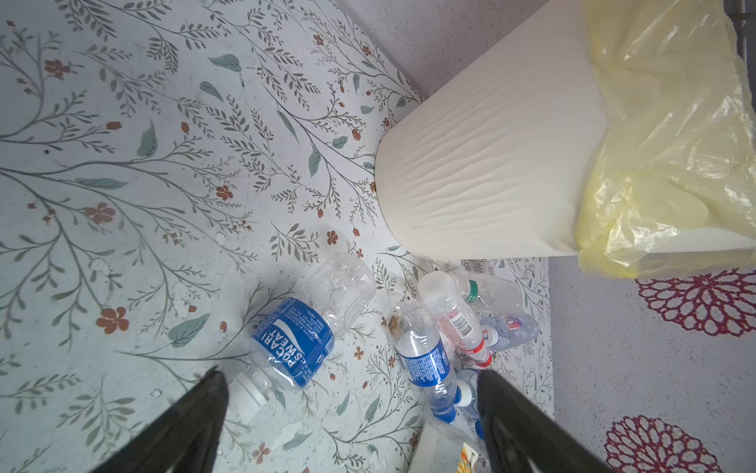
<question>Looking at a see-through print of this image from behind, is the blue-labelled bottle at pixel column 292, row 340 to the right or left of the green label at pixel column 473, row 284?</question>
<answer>right</answer>
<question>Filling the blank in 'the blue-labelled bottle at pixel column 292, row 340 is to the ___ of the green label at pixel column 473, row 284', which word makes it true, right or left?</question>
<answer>left</answer>
